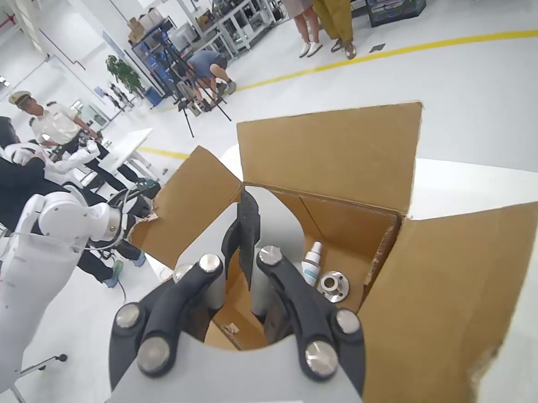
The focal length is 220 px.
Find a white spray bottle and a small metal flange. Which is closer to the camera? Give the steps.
White spray bottle: at (312, 258), depth ~ 42.9 cm
Small metal flange: at (333, 287), depth ~ 38.0 cm
Comparison: 38.0 < 42.9
Closer to the camera: small metal flange
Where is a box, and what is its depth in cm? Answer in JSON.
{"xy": [324, 154], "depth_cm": 29.5}
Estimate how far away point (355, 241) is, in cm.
38.0
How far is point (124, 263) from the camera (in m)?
2.15
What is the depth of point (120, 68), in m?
4.75
